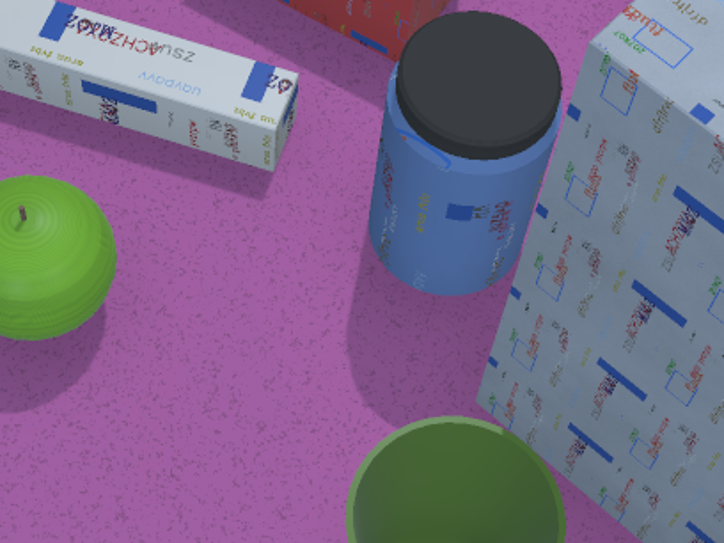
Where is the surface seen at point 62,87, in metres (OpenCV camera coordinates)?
(-0.154, -0.095, 0.840)

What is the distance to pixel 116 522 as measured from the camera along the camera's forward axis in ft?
2.467

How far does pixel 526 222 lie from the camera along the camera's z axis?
0.786 m

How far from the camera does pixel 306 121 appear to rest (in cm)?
86.5

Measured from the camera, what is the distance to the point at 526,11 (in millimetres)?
912

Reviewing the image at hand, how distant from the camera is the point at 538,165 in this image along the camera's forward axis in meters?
0.731

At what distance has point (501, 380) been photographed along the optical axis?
2.480 feet

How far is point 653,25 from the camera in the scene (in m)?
0.540

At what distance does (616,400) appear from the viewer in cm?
68.8

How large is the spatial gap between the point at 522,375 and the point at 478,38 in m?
0.154

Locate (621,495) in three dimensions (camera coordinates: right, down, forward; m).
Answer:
(0.120, 0.104, 0.746)

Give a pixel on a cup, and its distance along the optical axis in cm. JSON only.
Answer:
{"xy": [451, 533], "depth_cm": 75.2}
